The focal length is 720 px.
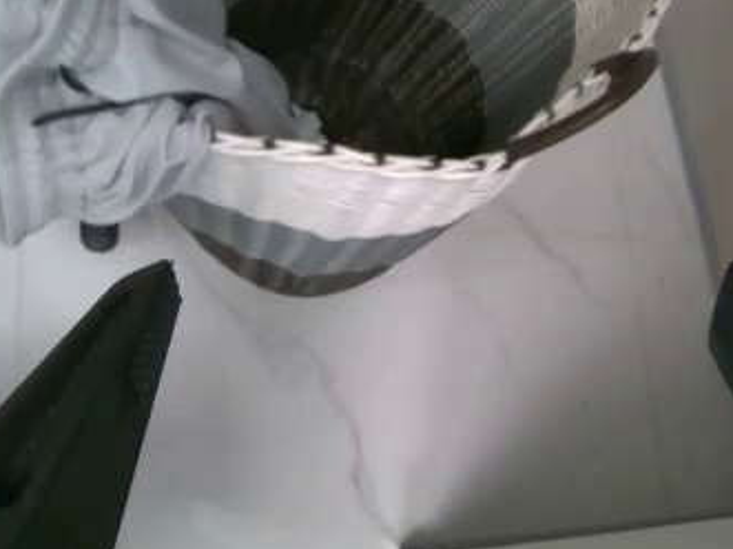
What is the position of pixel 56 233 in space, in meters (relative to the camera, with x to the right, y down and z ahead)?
(-0.341, -0.045, 0.803)

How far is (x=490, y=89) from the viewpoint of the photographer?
2.762 ft

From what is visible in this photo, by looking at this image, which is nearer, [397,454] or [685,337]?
[397,454]

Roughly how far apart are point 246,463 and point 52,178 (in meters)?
0.49

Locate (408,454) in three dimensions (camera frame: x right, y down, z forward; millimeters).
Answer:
(53, 223, 877)

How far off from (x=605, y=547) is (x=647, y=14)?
21.09 inches

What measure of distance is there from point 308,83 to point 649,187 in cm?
56.0

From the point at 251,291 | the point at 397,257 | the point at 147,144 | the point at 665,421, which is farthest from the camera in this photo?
the point at 665,421

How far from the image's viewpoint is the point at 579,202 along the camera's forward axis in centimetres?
105.2

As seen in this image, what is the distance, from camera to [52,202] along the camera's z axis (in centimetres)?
41.6

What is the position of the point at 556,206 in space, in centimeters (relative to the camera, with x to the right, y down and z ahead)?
(27.9, -9.8, 103.7)

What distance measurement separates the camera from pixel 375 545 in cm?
83.8

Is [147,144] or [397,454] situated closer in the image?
[147,144]

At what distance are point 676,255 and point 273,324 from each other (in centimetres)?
64.2

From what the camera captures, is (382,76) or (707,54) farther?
(707,54)

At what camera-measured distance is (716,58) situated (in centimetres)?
111.0

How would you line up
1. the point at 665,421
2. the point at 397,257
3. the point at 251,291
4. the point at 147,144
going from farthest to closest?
the point at 665,421
the point at 251,291
the point at 397,257
the point at 147,144

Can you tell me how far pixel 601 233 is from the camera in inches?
41.46

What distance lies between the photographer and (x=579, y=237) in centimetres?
103.8

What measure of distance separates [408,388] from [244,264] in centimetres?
26.3

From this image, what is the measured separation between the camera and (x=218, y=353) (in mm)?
828

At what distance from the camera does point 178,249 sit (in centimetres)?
84.1

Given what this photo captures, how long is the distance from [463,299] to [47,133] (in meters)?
0.65
